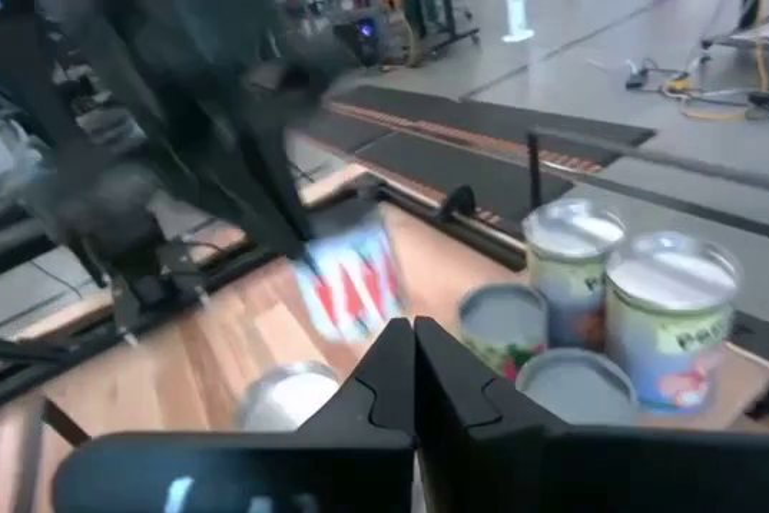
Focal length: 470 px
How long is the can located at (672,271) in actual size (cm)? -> 11.5 cm.
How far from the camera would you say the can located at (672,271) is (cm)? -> 27.0 cm.
